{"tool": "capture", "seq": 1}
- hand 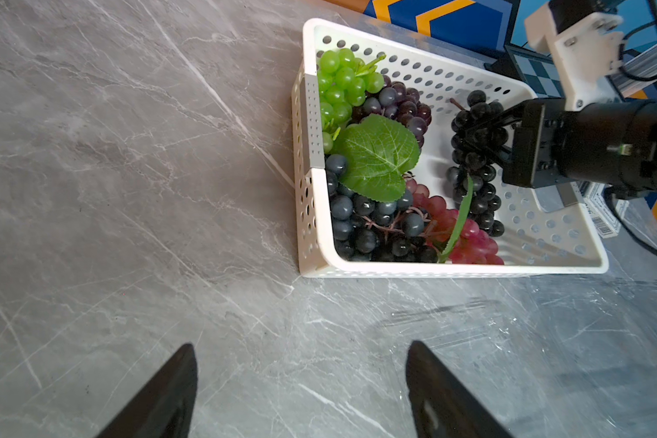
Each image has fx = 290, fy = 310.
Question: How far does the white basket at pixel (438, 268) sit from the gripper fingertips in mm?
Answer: 142 millimeters

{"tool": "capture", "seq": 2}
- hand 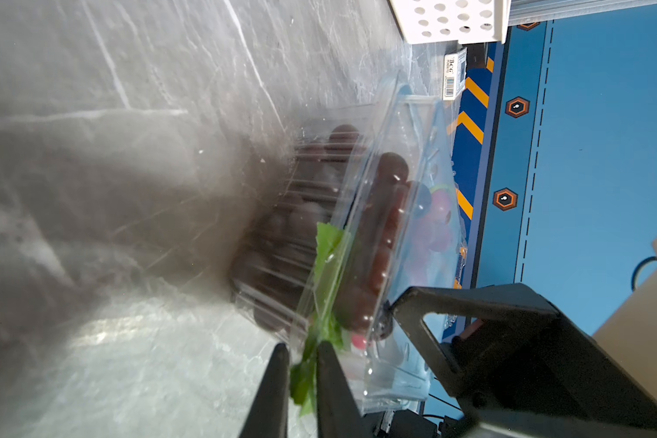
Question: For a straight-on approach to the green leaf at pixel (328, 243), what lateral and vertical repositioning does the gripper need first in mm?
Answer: 9 millimeters right, then 22 millimeters up

